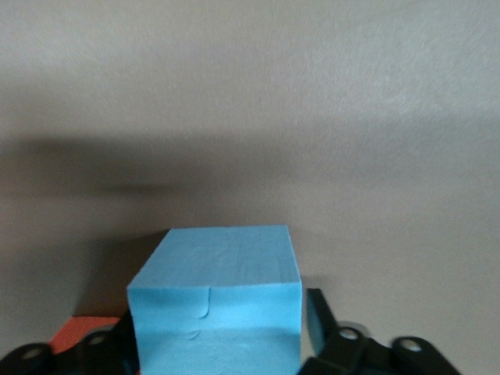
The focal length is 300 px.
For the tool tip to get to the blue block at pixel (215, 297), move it 0.2 centimeters left, 2.9 centimeters up and 5.6 centimeters back.
